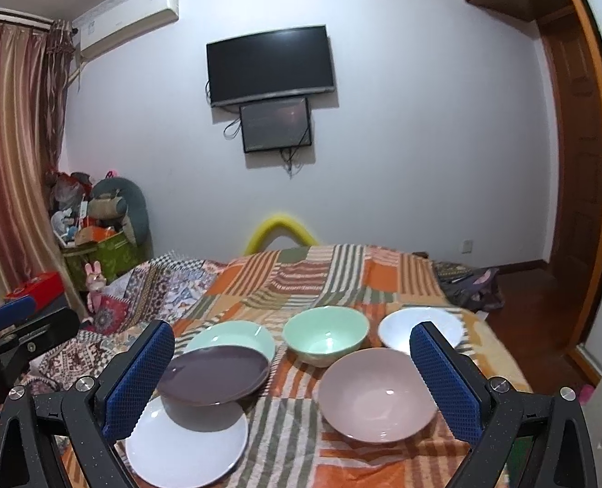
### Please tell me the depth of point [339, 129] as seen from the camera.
1.52 m.

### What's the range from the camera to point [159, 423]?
0.33 m.

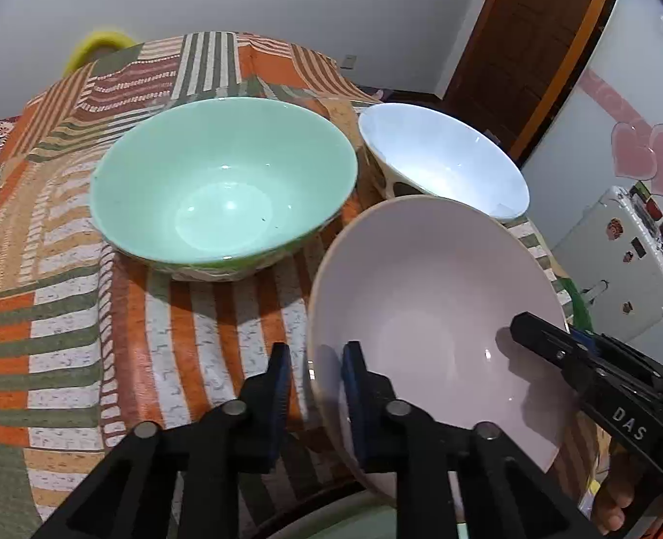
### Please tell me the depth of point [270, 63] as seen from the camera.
0.41 m.

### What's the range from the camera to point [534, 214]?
1.02 m.

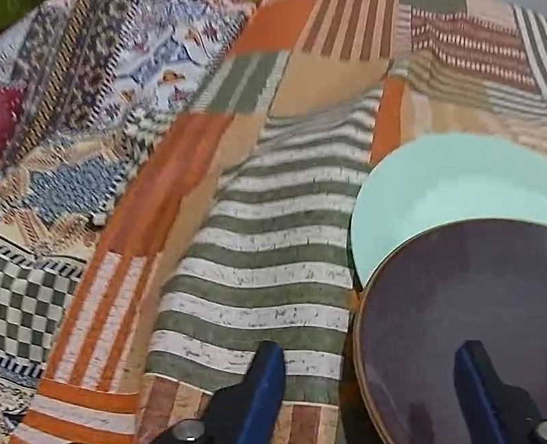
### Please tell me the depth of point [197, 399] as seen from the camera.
0.18 m.

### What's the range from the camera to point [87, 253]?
0.38 m.

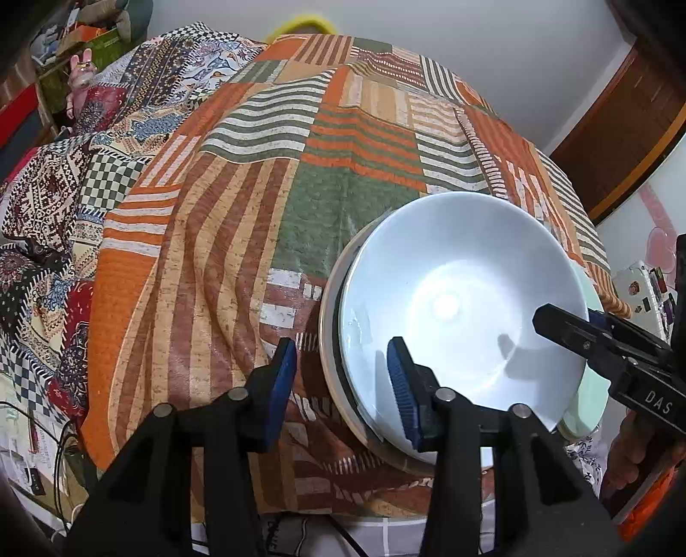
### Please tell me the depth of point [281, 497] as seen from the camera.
0.10 m.

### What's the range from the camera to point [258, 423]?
0.07 m.

